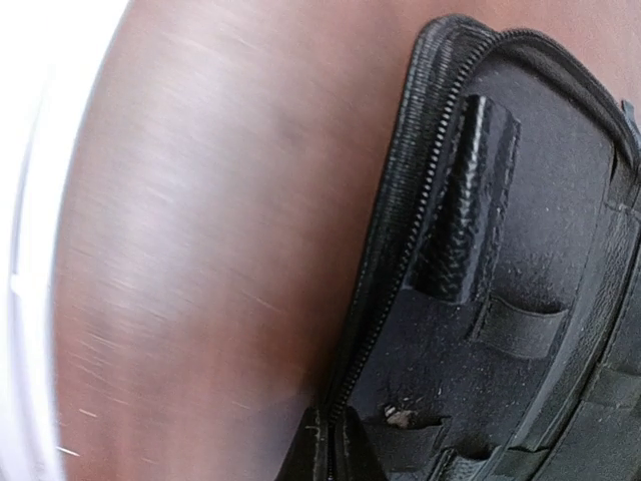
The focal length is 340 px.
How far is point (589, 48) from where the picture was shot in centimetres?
9.1

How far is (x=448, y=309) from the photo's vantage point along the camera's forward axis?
0.304ft

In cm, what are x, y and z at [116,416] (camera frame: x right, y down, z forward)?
(-7.5, 6.4, 9.4)

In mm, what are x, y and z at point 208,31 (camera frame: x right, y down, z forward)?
(-31, -55, 75)

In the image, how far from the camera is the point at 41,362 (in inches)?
3.38

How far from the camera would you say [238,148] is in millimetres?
83

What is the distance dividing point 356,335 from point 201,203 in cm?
5.5

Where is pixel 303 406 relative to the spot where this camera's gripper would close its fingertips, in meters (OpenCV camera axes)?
(-0.009, 0.001, 0.011)

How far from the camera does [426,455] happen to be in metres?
0.104

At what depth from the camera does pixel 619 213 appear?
0.331 ft

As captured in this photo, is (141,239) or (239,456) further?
(239,456)

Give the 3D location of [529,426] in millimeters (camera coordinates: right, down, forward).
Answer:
(91, 84, 116)

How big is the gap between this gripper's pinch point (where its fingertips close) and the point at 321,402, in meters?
0.010

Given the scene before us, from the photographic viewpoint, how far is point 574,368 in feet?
0.374

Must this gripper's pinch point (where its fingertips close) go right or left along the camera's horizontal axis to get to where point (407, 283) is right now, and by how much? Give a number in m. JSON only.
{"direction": "right", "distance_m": 0.020}

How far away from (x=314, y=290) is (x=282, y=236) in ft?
0.058

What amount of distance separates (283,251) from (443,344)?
0.055 meters

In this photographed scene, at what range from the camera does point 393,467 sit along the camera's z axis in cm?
10.1

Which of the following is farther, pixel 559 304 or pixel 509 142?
pixel 559 304

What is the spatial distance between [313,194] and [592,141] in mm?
102

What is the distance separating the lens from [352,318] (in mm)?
92

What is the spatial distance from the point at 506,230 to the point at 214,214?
0.270 feet

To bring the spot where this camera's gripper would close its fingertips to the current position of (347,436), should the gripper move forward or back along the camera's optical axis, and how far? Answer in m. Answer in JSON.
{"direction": "back", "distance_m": 0.019}
